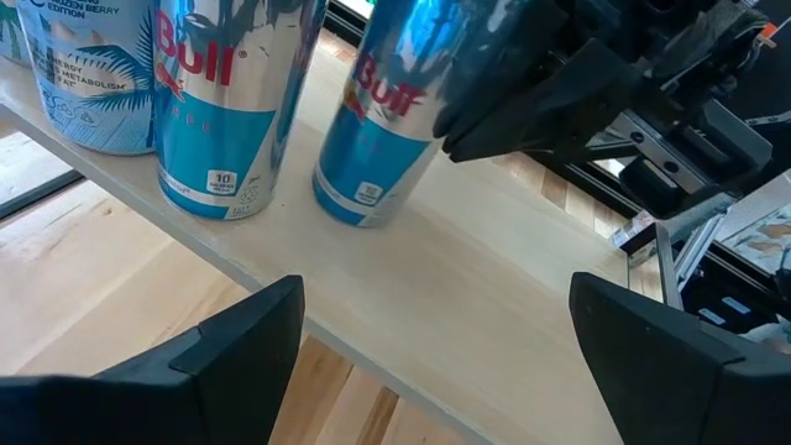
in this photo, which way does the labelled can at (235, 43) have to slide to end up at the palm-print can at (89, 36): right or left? Left.
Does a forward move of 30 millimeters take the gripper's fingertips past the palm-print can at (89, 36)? Nope.
